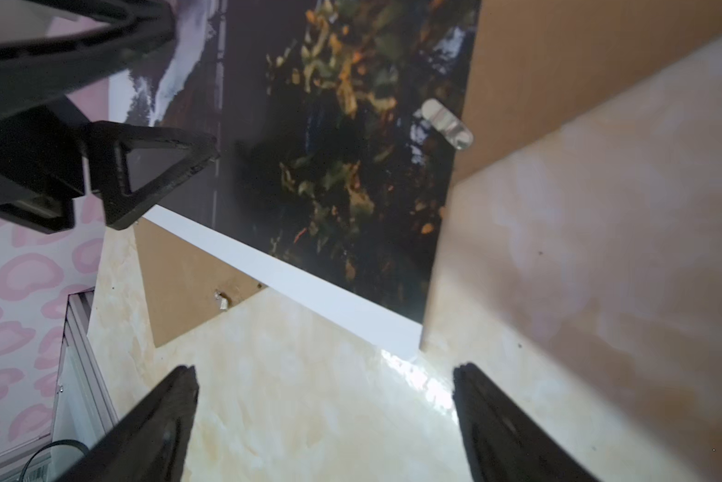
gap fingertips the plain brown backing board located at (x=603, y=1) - 14.1 cm
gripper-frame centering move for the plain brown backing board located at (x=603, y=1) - right 8.9 cm, then up 9.7 cm
